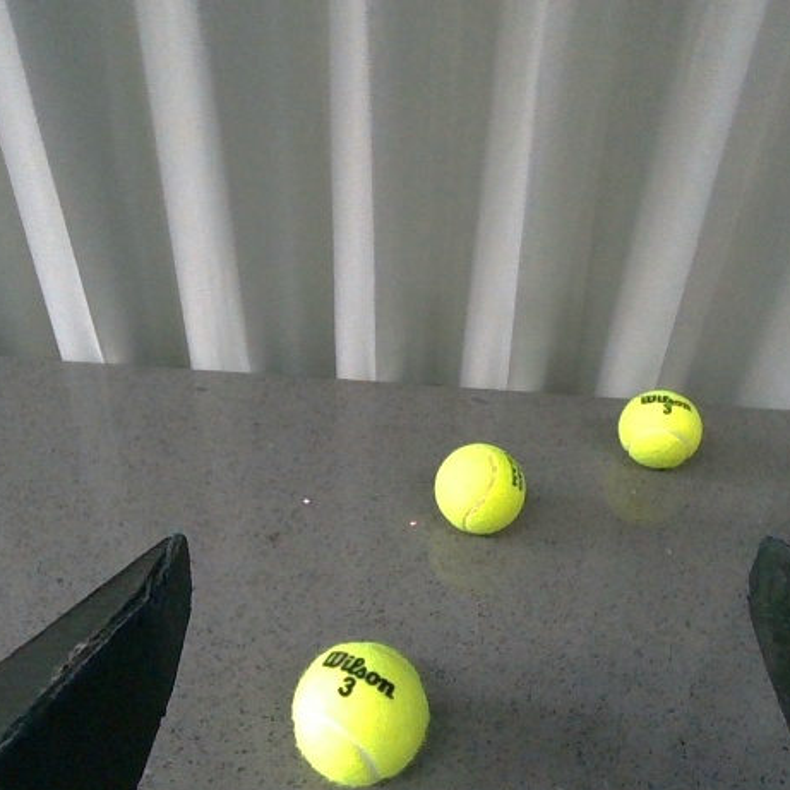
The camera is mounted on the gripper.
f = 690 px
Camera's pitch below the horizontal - 28°
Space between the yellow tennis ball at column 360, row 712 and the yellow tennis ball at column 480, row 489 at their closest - 15.2 cm
